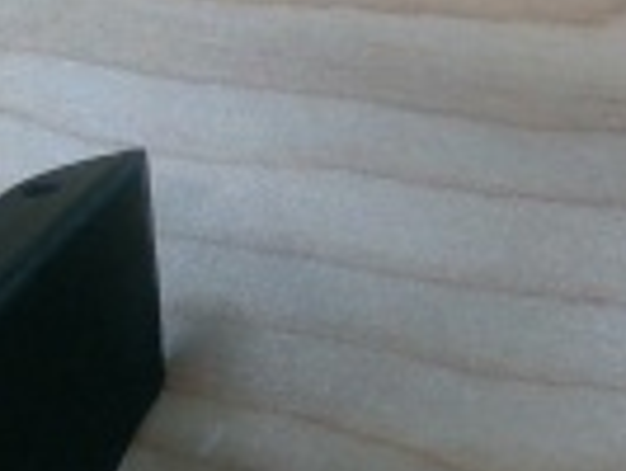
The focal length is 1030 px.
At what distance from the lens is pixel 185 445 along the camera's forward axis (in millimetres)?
103

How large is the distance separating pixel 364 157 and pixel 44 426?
50 millimetres

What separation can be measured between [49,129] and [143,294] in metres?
0.04

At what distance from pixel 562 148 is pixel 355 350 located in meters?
0.03

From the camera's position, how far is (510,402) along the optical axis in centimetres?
10.0

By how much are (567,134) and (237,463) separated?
0.05 metres

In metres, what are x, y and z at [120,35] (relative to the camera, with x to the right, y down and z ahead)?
(-0.022, -0.024, 0.124)

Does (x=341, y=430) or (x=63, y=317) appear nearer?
(x=63, y=317)

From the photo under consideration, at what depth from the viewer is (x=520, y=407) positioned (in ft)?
0.33

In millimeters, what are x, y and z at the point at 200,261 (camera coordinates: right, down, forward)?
(-11, 3, 111)

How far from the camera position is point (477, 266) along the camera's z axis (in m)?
0.11

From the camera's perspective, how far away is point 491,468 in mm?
98

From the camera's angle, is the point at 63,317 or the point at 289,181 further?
the point at 289,181

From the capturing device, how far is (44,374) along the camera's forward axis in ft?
0.24

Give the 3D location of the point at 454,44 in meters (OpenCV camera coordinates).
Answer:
(0.017, -0.022, 0.117)

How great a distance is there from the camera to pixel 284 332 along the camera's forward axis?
4.19 inches

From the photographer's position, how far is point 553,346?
4.00 inches

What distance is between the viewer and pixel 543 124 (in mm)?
112

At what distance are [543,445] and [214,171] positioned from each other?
0.05 meters
